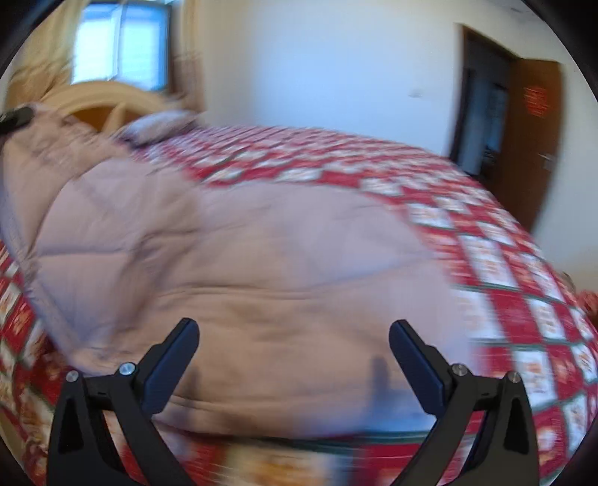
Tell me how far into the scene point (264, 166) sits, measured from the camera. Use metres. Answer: 0.557
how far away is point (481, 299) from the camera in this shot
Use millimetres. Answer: 214
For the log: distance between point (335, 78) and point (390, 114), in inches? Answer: 23.8
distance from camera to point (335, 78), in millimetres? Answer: 1591
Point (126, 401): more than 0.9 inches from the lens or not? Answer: yes
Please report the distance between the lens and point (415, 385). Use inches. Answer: 2.9
